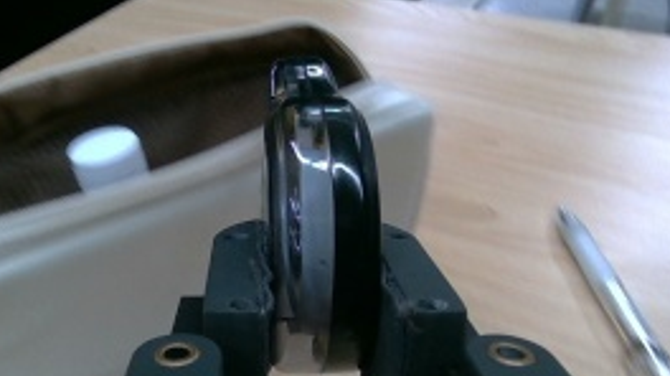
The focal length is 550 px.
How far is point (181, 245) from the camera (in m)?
0.187
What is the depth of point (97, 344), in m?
0.211
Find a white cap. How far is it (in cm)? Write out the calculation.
Position in the image: (107, 158)
Opposite edges: (72, 166), (140, 144)
Span in the image = √((140 − 72)² + (166 − 144)²) = 71 px
Actual span ≈ 2.4 cm
Distance = focal length × actual span / span in the image = 550 × 2.4 / 71 = 18.6 cm
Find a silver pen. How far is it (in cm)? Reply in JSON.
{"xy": [630, 323], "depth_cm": 23.2}
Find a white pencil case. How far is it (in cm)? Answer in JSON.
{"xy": [31, 270], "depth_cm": 16.5}
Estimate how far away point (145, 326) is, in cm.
21.6
